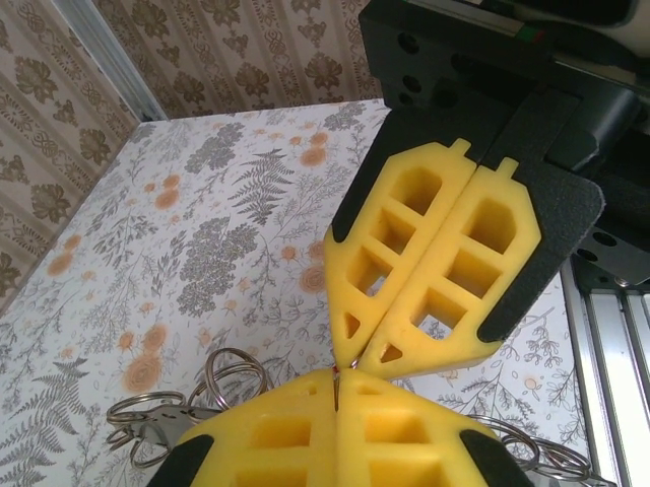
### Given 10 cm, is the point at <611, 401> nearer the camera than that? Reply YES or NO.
NO

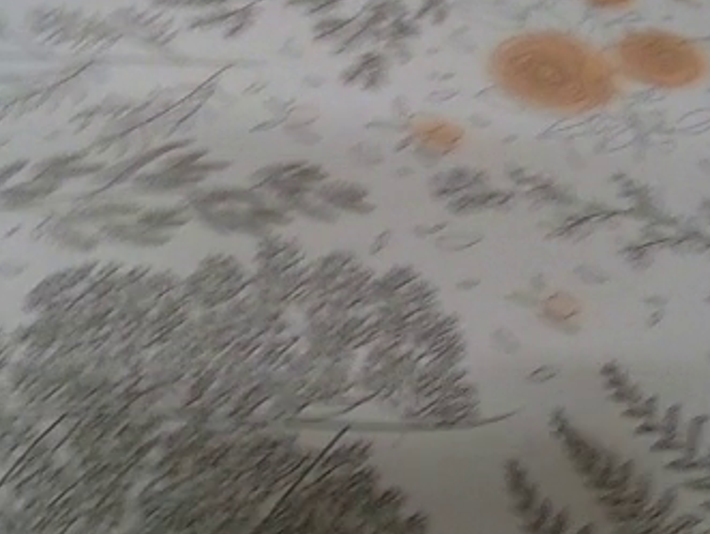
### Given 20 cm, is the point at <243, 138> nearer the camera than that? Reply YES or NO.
NO

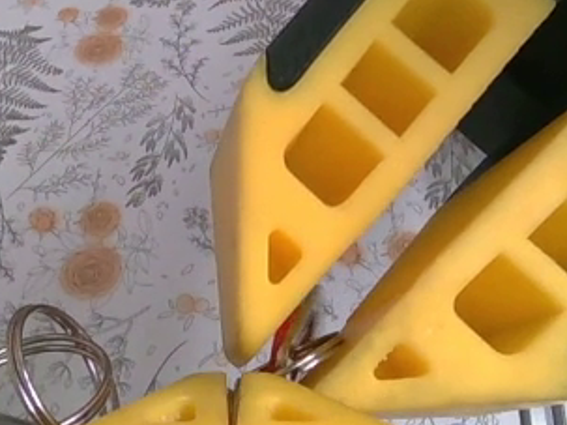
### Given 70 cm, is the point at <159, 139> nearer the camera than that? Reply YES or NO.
YES

